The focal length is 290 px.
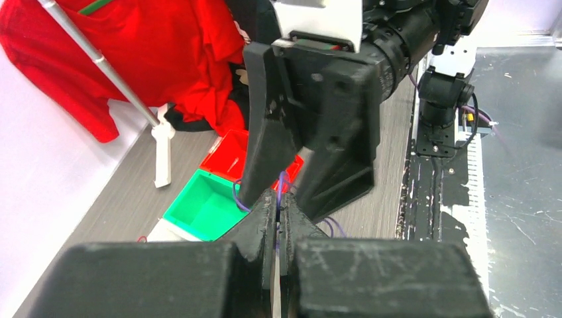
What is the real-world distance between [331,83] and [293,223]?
8.7 centimetres

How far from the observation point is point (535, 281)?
0.42 meters

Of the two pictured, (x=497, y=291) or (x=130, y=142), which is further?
(x=130, y=142)

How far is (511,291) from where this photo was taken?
1.391ft

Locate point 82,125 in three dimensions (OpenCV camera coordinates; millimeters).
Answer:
(-468, -83, 670)

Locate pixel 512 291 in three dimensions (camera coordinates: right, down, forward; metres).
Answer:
(0.347, 0.196, 0.424)

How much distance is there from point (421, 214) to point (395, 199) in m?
0.05

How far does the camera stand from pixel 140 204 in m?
0.68

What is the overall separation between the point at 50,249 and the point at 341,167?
763mm

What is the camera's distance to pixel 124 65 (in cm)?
64.1

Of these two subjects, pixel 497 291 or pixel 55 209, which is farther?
pixel 55 209

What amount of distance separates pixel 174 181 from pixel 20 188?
30.2 centimetres

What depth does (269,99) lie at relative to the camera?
0.19 meters

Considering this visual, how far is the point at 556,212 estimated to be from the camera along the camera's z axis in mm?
470

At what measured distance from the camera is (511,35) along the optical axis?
2.283ft

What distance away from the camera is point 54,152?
637mm

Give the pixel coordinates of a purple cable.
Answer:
(281, 181)

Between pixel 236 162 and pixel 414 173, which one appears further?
pixel 236 162
